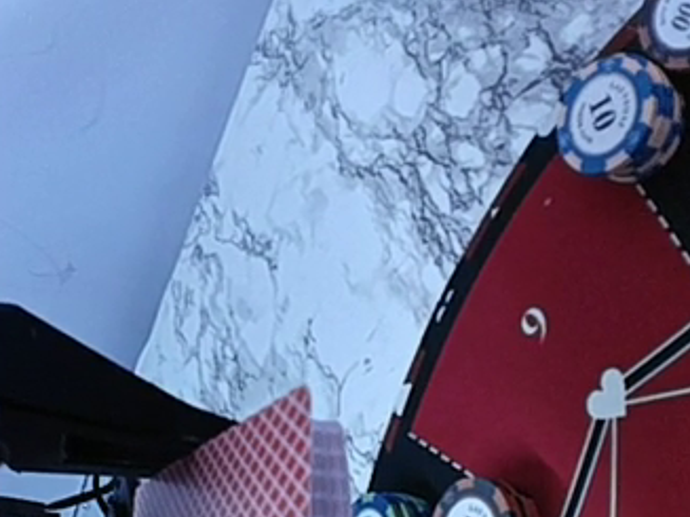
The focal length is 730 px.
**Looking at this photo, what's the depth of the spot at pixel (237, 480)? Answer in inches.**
4.9 in

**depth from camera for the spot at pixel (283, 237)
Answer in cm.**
44.5 cm

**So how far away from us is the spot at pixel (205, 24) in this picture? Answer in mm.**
581 mm

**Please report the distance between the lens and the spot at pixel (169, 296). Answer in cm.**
60.3 cm

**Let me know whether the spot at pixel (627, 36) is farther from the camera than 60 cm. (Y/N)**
N

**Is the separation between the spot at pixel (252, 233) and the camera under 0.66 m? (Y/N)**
Y

